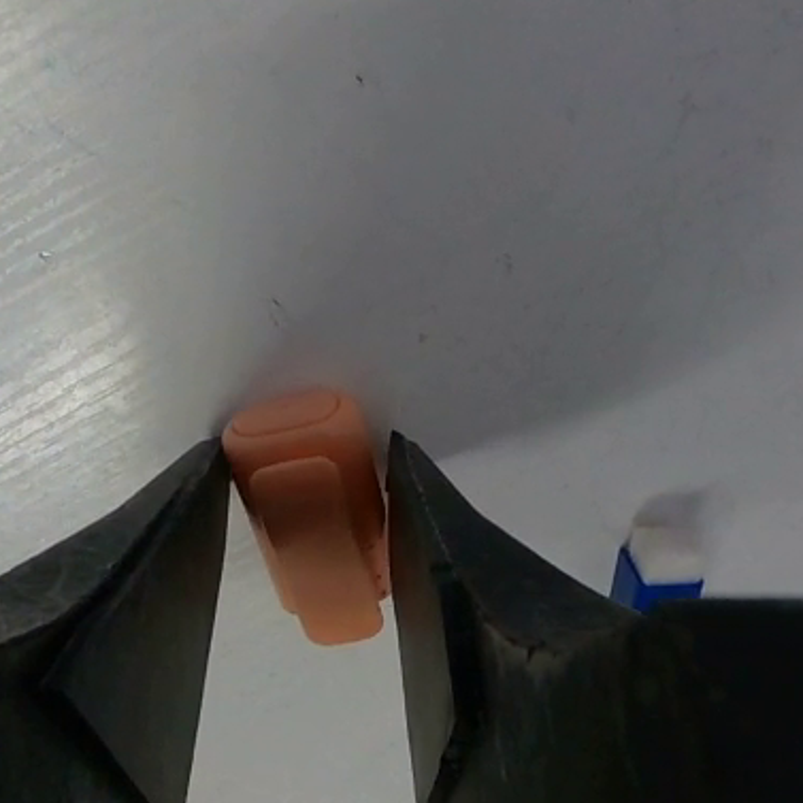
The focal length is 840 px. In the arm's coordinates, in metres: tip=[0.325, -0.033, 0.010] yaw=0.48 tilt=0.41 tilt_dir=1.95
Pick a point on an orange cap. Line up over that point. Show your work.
Orange cap: at (301, 454)
Going straight down, the gripper lands at: (304, 459)
Gap right in the image ≈ -0.001 m
Gap up in the image ≈ 0.009 m
Image right, in the arm's axes = (cos(yaw), sin(yaw)) = (cos(0.48), sin(0.48)) = (0.887, 0.462)
Image up, in the arm's axes = (-sin(yaw), cos(yaw)) = (-0.462, 0.887)
Move = gap right * image right + gap up * image up = -0.001 * (0.887, 0.462) + 0.009 * (-0.462, 0.887) = (-0.005, 0.008) m
Goal = tip + move = (0.325, -0.033) + (-0.005, 0.008) = (0.320, -0.025) m
Distance to move = sqrt((-0.005)^2 + 0.008^2) = 0.009 m
Lined up before moving (within 0.02 m)? 0.009 < 0.02, so yes
